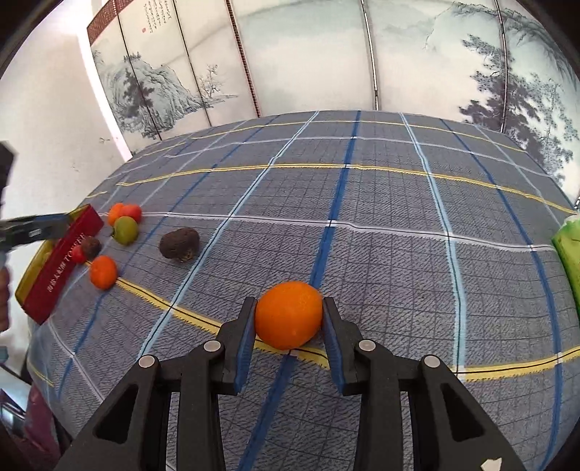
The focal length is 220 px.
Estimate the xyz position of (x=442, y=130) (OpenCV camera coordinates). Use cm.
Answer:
(31.5, -23.8, 33.1)

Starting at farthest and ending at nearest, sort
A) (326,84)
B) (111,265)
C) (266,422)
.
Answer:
(326,84)
(111,265)
(266,422)

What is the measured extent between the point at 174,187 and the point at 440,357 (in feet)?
1.292

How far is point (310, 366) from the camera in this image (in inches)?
4.41

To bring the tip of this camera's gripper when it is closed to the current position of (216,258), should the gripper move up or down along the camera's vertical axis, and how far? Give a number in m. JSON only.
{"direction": "up", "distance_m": 0.026}

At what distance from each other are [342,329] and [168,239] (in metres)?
0.167

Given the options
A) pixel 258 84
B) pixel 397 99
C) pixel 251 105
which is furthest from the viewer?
pixel 251 105

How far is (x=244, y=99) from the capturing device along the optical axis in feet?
2.759

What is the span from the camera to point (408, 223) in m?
0.176

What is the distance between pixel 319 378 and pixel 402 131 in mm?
408

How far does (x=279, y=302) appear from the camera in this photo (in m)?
0.105

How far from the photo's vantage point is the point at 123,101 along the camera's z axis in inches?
42.49

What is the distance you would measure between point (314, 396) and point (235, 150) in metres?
0.397

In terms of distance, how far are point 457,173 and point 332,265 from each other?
22.5 cm

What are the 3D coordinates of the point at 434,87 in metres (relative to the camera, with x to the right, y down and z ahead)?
(0.495, -0.541, 0.489)

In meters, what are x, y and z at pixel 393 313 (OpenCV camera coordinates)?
(0.065, 0.042, 0.125)

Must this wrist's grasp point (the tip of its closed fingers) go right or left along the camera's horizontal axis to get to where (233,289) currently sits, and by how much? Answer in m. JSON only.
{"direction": "left", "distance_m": 0.043}

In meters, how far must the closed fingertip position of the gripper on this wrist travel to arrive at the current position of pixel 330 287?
0.034

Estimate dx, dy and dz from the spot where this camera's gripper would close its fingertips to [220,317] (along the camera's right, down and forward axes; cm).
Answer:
(-4.9, 1.4, 1.9)

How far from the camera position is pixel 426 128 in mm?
340

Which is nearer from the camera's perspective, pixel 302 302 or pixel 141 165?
pixel 302 302

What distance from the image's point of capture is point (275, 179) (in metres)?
0.269

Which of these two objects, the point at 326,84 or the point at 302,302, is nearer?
the point at 302,302

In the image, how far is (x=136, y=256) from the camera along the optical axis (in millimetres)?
218

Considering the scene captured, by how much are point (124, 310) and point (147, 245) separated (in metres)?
0.089

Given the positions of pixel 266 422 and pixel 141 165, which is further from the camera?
pixel 141 165

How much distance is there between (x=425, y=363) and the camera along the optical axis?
0.061 metres
